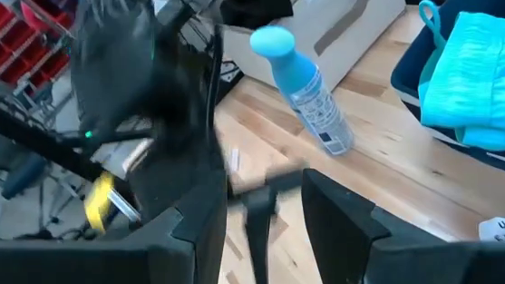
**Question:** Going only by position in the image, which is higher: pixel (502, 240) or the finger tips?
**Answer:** The finger tips are higher in the image.

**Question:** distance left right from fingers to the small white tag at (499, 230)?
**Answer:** Estimate: 269 millimetres right.

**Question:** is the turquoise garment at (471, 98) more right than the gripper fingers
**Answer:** Yep.

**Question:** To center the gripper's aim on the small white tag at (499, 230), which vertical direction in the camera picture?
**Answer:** Shift down, then it points at the small white tag at (499, 230).

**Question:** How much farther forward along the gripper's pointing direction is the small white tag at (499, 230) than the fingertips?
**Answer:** I'd say 153 millimetres.

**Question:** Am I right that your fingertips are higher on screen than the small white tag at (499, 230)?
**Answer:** Yep.

